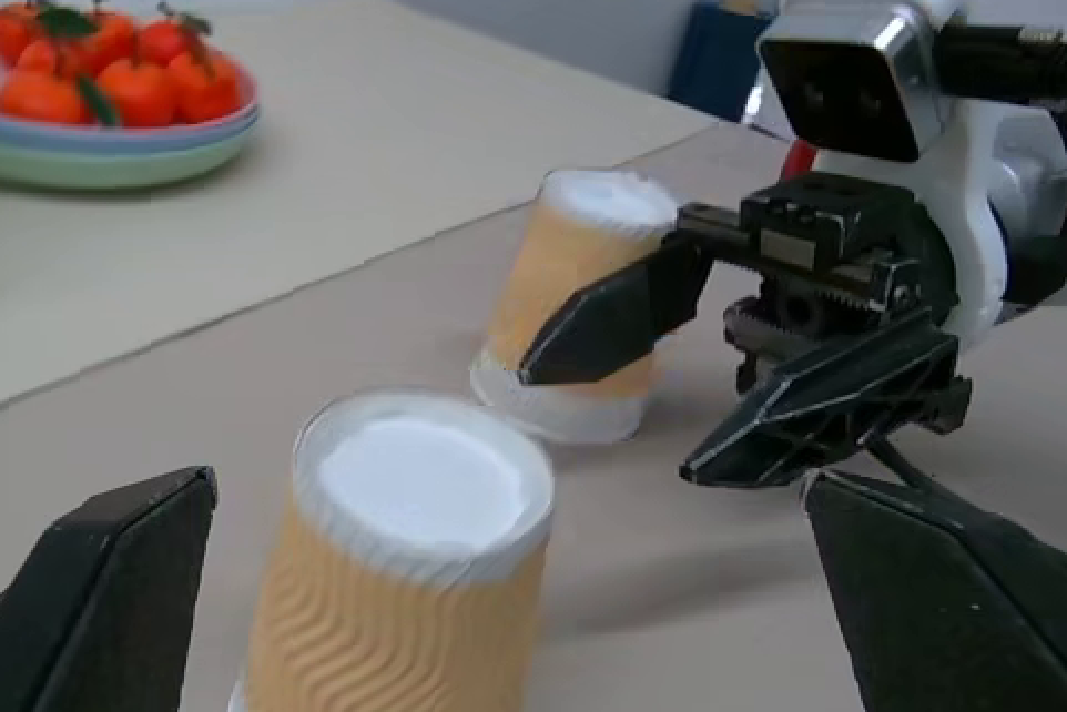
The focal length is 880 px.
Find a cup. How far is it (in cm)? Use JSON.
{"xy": [378, 697], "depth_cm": 16.7}
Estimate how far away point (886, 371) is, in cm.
21.6
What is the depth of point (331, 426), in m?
0.178
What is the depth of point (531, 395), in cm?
32.0
